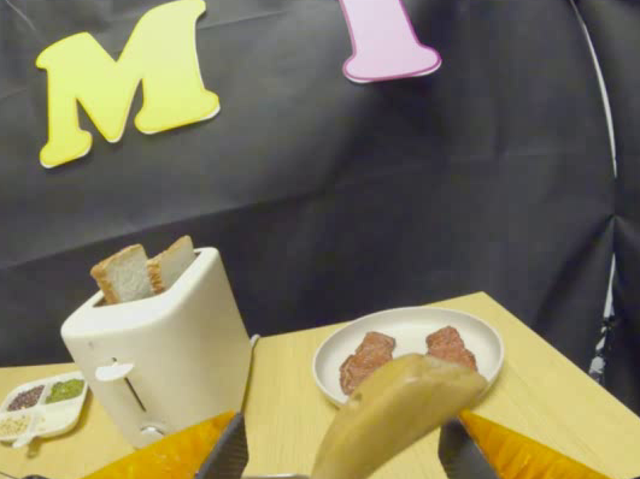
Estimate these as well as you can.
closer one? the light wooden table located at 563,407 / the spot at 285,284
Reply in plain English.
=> Checking the light wooden table located at 563,407 against the spot at 285,284, the one with less depth is the light wooden table located at 563,407.
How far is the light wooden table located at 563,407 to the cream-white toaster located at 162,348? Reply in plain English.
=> Measured point to point, the light wooden table located at 563,407 and the cream-white toaster located at 162,348 are 0.342 metres apart.
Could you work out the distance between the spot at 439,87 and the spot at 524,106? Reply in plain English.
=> The 3D distance between the spot at 439,87 and the spot at 524,106 comes to 0.169 metres.
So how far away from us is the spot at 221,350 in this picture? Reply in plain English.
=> Relative to the camera, the spot at 221,350 sits at a depth of 0.346 metres.
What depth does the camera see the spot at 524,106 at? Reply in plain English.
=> Seen from the camera, the spot at 524,106 lies at a depth of 0.598 metres.
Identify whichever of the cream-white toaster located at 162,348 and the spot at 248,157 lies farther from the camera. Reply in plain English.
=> Comparing the cream-white toaster located at 162,348 with the spot at 248,157, the object at greater depth is the spot at 248,157.
